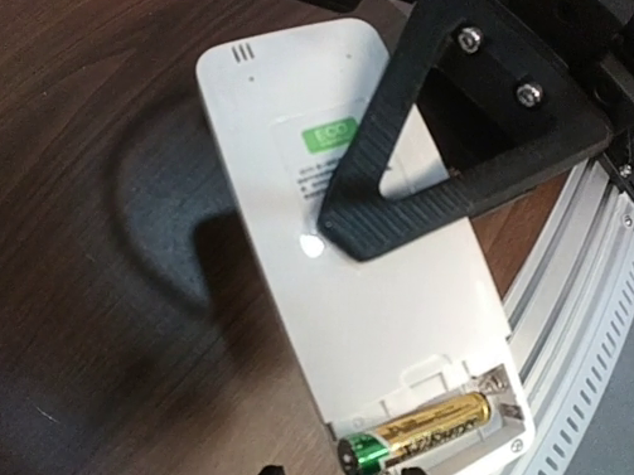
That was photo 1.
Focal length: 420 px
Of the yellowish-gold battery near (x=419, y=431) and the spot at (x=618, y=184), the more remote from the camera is the spot at (x=618, y=184).
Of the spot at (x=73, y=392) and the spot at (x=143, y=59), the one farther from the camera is the spot at (x=143, y=59).
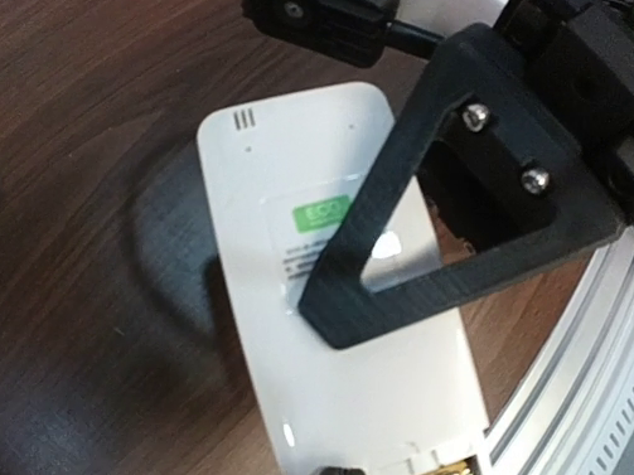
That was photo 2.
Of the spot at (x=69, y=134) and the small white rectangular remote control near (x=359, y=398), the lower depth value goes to the small white rectangular remote control near (x=359, y=398).
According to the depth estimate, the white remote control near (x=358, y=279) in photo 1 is 9.8 centimetres from the camera.
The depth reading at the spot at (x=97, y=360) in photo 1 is 17.9 centimetres.
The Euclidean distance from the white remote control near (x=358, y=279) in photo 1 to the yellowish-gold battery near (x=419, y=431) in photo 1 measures 3.9 centimetres.
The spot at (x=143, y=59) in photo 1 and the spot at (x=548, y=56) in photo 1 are 21.0 centimetres apart.
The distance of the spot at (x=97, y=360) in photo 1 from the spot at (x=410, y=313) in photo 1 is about 15.6 centimetres.
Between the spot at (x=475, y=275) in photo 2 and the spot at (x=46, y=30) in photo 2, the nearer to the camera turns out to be the spot at (x=475, y=275) in photo 2.
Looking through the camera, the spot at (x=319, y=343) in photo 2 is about 9.8 centimetres away.
